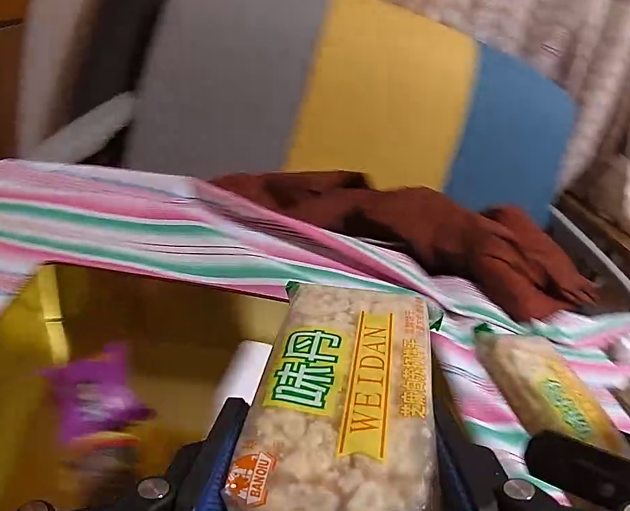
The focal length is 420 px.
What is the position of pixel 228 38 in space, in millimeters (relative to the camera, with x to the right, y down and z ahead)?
(-197, -492, 846)

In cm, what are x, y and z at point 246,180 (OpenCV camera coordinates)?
(-11.8, -13.0, 71.4)

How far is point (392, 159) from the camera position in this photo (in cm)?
97.1

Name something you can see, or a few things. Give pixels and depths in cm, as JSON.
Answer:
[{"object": "purple snack packet", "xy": [94, 399], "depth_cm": 19.4}, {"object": "open yellow box", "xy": [2, 406], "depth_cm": 18.9}, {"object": "WEIDAN rice-cracker packet", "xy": [344, 420], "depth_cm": 10.0}]

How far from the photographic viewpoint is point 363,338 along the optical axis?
12.9cm

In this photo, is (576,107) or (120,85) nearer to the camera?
(120,85)

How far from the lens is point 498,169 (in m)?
1.018

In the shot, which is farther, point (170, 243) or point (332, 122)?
point (332, 122)

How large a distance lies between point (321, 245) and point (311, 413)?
329 mm

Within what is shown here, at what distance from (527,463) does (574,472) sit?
22 mm

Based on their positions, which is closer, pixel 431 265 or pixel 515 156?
pixel 431 265

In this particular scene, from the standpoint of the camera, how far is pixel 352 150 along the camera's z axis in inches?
37.56

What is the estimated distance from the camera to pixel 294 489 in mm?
83

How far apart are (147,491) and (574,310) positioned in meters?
0.597

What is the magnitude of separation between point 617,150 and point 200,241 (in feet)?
4.793

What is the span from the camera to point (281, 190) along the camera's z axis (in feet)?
2.230

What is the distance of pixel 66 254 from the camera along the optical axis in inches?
13.05

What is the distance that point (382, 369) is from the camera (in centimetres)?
11.6
